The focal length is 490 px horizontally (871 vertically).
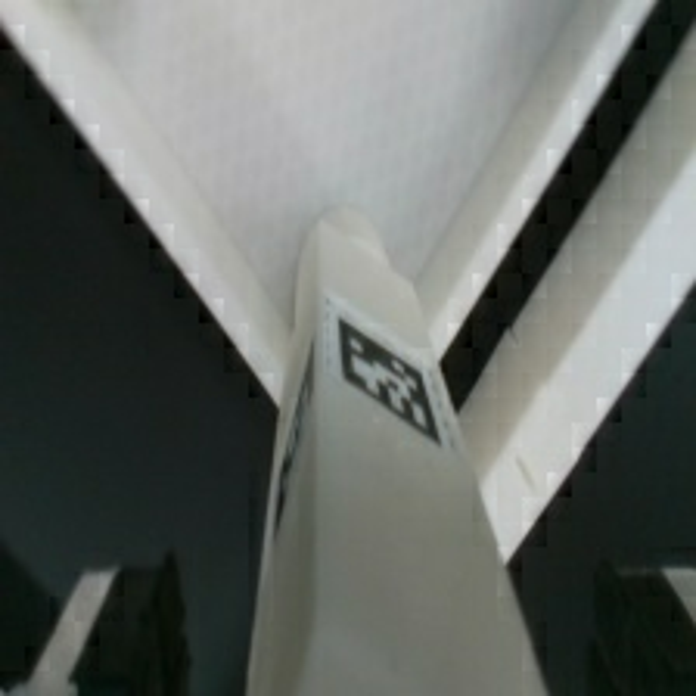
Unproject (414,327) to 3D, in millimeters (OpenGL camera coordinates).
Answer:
(15, 2, -121)

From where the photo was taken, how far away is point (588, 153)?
0.583 feet

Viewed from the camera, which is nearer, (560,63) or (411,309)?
(411,309)

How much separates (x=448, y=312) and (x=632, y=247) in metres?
0.060

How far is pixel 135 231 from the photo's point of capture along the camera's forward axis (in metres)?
0.170

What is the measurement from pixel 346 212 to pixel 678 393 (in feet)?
0.469

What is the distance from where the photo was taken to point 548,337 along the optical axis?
0.557 ft

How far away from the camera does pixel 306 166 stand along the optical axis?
170mm

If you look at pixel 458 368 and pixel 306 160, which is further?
pixel 458 368

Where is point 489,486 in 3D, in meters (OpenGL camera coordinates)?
(0.047, -0.028, -0.168)

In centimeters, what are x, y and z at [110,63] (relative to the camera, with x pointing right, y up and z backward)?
(-7.7, 5.0, -15.7)

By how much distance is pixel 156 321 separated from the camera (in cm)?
17.7

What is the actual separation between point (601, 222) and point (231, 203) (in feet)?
0.422

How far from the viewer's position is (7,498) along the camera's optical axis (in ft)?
0.609

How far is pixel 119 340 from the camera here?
17.7cm

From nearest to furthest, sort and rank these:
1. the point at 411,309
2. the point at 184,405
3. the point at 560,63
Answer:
the point at 411,309
the point at 560,63
the point at 184,405

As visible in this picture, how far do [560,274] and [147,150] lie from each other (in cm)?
14.1

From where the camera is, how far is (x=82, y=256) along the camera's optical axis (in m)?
0.170

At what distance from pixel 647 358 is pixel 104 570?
0.727ft

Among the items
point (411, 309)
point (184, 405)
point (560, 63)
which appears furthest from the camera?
point (184, 405)

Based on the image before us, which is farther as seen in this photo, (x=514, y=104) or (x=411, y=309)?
(x=514, y=104)

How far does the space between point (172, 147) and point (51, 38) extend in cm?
4.0

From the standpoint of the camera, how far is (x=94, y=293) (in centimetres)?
17.3
